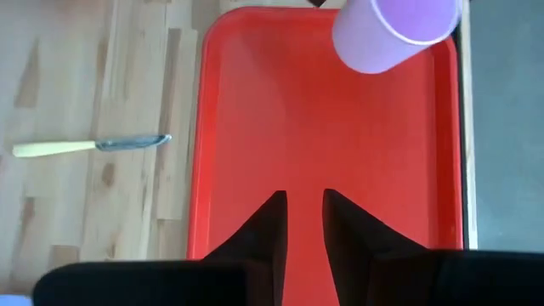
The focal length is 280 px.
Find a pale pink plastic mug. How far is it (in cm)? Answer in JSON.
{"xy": [384, 29], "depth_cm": 22.3}
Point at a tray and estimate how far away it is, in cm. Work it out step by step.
Location: (310, 127)
Edges: (195, 150), (459, 166)
Size in pixels = √((459 − 195)² + (166 − 150)²) = 264 px
Real size ≈ 35.4 cm
Distance = focal length × real size / size in pixels = 280 × 35.4 / 264 = 37.5 cm
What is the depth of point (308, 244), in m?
0.38
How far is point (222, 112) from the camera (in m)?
0.40
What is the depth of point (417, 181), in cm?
38.6
